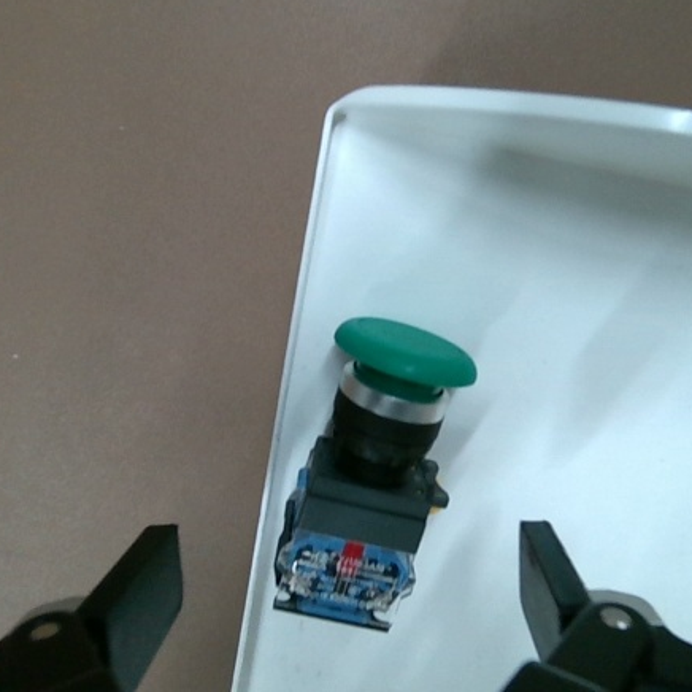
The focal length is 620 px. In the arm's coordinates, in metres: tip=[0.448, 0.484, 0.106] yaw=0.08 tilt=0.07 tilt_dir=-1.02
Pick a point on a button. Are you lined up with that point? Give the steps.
Button: at (365, 469)
Spot straight below the gripper: (348, 537)
Offset right in the image ~ 0.005 m
Offset up in the image ~ 0.020 m
Image right, in the arm's axes = (cos(yaw), sin(yaw)) = (cos(0.08), sin(0.08)) = (0.997, 0.080)
Image up, in the arm's axes = (-sin(yaw), cos(yaw)) = (-0.080, 0.997)
Move = offset right * image right + offset up * image up = 0.005 * (0.997, 0.080) + 0.020 * (-0.080, 0.997) = (0.003, 0.020) m
Goal = tip + move = (0.448, 0.484) + (0.003, 0.020) = (0.451, 0.504) m
Length of the move = sqrt(0.003**2 + 0.020**2) = 0.02022 m
Lined up (within 0.02 m)? 0.02022 >= 0.02, so no
